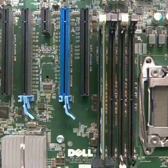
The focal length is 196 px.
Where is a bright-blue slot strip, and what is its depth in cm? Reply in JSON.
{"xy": [65, 54], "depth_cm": 20.4}
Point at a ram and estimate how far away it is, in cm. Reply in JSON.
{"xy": [101, 93], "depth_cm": 19.4}
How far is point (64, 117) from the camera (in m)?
0.211
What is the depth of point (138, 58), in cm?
21.1
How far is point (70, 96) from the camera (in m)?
0.202
